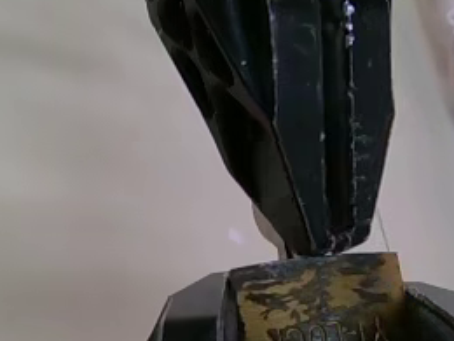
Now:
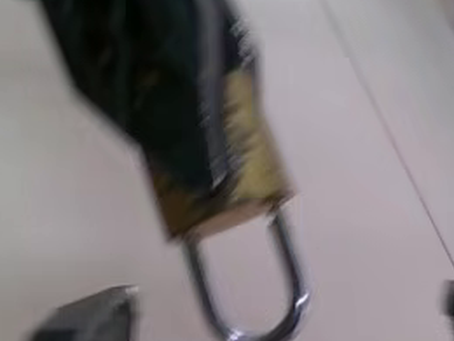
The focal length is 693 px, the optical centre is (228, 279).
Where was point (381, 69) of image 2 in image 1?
hidden
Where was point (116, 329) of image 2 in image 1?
on the gripper
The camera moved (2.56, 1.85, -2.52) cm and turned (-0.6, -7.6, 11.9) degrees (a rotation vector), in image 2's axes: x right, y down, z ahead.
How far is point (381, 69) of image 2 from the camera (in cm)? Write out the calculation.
Match in image 1: hidden, so can't triangulate
Depth ≈ 35.5 cm
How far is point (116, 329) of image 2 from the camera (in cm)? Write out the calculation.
Match in image 1: it moves with the camera, so can't triangulate
Depth ≈ 10.0 cm
